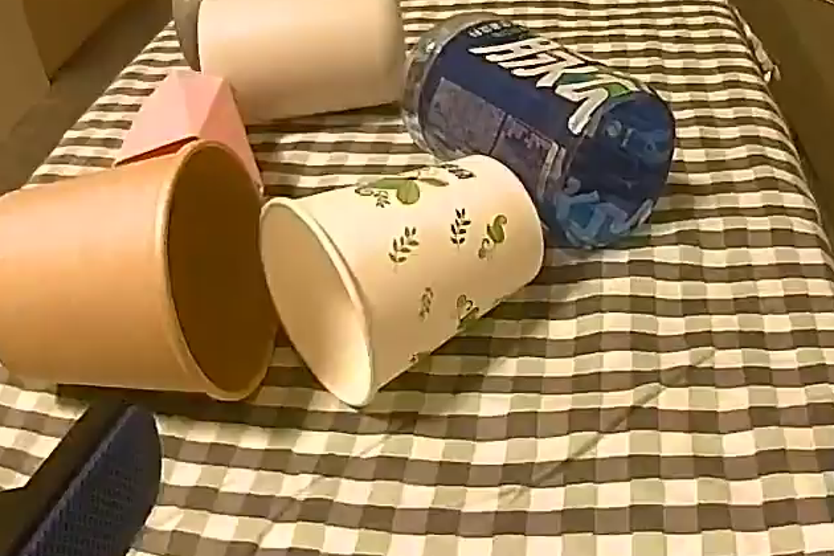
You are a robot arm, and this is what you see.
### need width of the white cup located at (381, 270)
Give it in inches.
2.2 inches

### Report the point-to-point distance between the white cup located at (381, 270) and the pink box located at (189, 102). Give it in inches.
5.8 inches

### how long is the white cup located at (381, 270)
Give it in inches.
3.8 inches

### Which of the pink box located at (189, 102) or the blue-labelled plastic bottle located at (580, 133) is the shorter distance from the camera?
the blue-labelled plastic bottle

